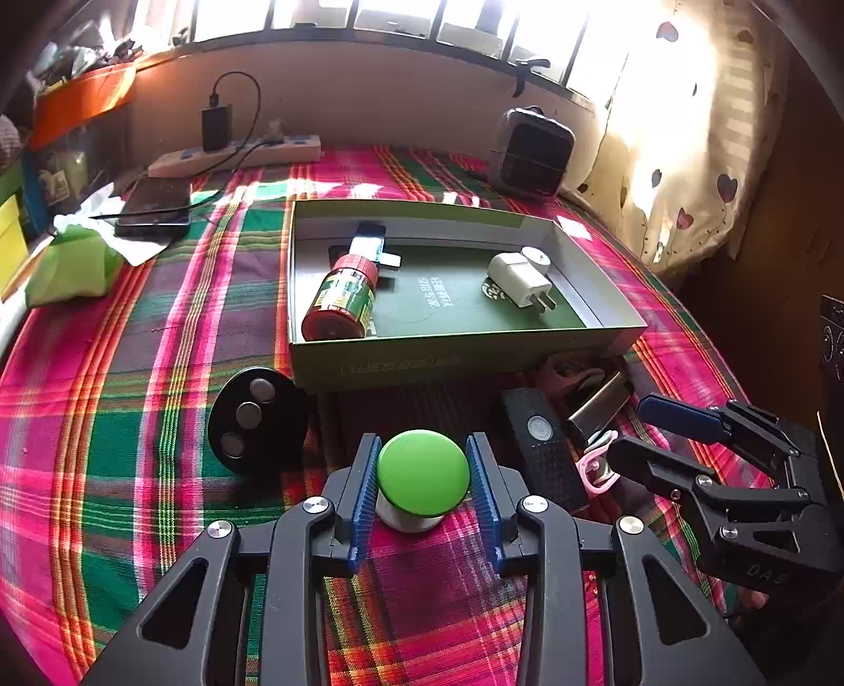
(1) What width must the gripper clear to close on the green-domed knob? [centimetres] Roughly is fine.
Solution: 3 centimeters
(2) Give me the depth of the white charger.
A. 22 centimeters B. 13 centimeters
Solution: A.
(3) Need depth of the black remote from the camera.
A. 22 centimeters B. 13 centimeters
Solution: B.
